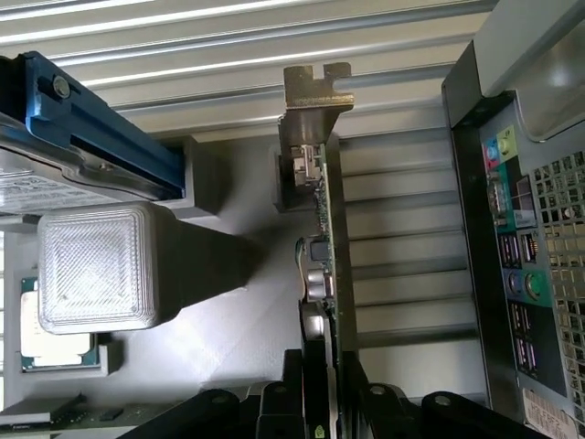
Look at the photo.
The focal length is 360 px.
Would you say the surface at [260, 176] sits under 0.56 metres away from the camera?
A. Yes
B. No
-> A
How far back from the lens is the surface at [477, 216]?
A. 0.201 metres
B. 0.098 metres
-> A
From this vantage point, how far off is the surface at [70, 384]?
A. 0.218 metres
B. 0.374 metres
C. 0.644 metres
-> A
